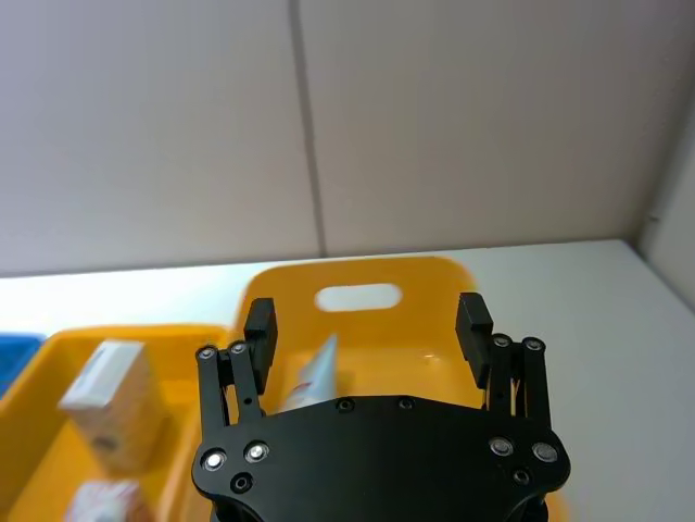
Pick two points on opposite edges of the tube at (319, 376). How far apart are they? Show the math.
Real size ~ 3.2 cm
Edges: (304, 369), (335, 384)
Apparent size = sqrt((335 - 304)**2 + (384 - 369)**2) = 34 px
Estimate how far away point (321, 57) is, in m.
0.424
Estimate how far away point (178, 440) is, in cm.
37.3
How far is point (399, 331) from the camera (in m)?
0.433
